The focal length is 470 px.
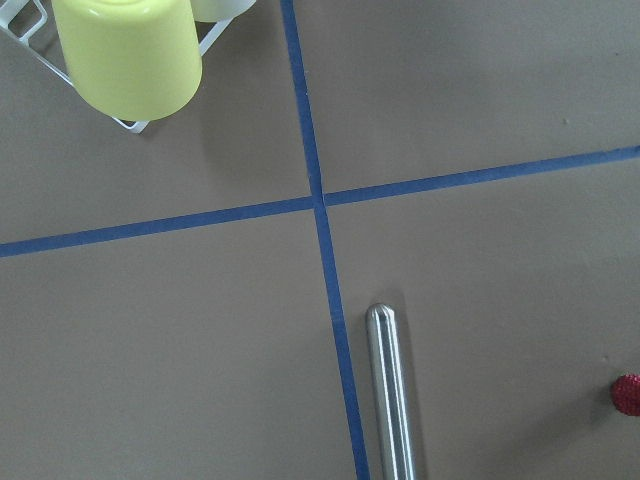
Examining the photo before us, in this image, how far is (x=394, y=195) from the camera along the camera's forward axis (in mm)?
359

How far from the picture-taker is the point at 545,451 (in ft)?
1.182

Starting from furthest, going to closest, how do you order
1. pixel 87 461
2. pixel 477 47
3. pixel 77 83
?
pixel 477 47, pixel 87 461, pixel 77 83

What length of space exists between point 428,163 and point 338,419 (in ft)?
0.681

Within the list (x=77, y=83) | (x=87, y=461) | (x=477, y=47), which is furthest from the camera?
(x=477, y=47)

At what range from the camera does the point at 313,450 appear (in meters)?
0.350

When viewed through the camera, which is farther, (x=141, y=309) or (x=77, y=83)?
(x=141, y=309)

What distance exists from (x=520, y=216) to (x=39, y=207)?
365mm

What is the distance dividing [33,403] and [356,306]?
248mm

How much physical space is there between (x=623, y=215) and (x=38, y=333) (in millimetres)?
458

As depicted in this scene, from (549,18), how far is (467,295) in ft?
0.756

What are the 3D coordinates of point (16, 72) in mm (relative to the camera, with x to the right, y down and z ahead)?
(-227, -127, 345)

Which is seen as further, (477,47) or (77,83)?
(477,47)

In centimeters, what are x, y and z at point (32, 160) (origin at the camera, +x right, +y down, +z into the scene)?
(-21.3, -6.1, 34.4)

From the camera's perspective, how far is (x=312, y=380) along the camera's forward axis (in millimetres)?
351

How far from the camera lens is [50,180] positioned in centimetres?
34.4

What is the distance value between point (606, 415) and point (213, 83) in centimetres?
39.9

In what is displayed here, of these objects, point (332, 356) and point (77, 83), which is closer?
point (77, 83)

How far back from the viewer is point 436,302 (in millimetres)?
358

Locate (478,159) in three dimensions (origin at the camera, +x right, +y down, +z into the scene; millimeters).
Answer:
(123, -65, 363)

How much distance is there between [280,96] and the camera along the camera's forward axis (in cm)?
35.6

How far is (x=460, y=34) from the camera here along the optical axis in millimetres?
365

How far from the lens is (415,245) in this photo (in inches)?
14.12
